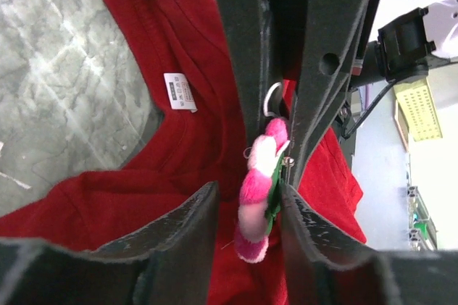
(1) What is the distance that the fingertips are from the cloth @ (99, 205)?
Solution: 7.3 centimetres
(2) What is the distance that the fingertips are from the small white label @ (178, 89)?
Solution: 10.0 centimetres
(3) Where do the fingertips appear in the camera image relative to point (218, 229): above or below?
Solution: above
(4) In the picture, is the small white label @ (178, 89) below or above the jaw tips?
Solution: above
